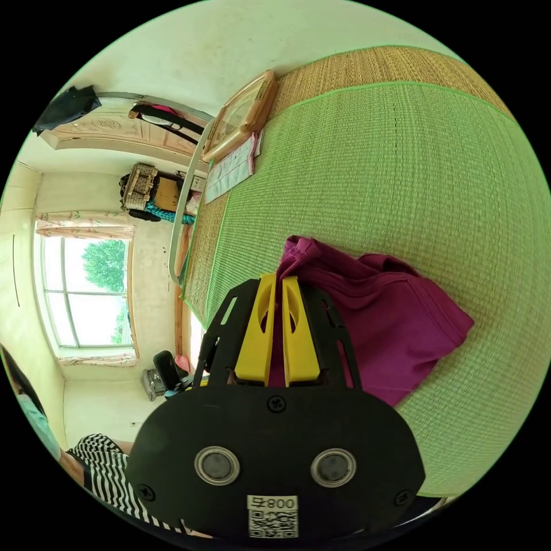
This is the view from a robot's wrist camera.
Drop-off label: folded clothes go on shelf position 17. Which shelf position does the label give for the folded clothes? The label gives shelf position 17.
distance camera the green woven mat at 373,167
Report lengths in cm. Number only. 18.2
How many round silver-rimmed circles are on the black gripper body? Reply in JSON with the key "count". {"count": 2}
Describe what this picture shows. A fisheye view of a bedroom-like room shows a black and yellow gripper at a piece of crumpled fabric on a woven surface, with a bright window and a person in stripes off to the left.
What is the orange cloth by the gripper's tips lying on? The cloth is purple, not orange; it's on a green woven mat.
